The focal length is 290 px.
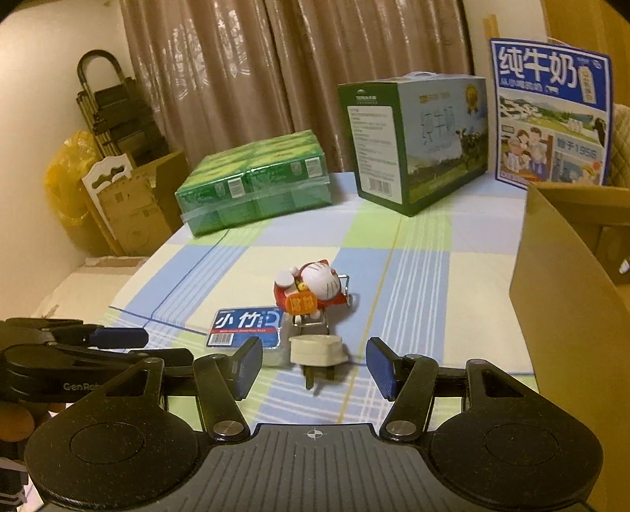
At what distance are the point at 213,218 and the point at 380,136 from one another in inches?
12.31

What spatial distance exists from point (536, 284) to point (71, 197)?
171.2 cm

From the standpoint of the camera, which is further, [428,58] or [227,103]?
[227,103]

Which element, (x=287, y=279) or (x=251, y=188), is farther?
(x=251, y=188)

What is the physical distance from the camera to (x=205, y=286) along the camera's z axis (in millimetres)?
397

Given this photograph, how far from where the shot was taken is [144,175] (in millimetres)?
969

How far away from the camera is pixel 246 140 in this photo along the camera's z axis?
59.28 inches

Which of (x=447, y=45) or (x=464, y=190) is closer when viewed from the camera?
(x=464, y=190)

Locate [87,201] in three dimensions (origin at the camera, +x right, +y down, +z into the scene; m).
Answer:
(-1.092, -0.341, 1.085)

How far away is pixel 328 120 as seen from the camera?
1.290 metres

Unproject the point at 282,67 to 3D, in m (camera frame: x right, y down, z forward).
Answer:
(-0.146, -0.960, 1.137)

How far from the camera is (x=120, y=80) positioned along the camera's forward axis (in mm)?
1325

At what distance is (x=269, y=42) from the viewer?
1.090 meters

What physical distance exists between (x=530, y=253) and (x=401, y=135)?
0.772ft

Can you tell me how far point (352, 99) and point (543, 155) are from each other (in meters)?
0.341

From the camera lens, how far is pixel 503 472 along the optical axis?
0.038 meters

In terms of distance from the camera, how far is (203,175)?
503 millimetres

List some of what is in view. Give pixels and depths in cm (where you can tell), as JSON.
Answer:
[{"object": "green milk carton box", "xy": [417, 146], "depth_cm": 37.4}, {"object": "cream plug adapter", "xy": [317, 351], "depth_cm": 22.9}, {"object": "open cardboard box", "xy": [567, 299]}, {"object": "blue milk box", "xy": [551, 114]}, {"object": "blue label", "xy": [247, 328], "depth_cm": 27.5}, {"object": "wrapped green pack", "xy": [256, 183], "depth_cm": 46.8}]
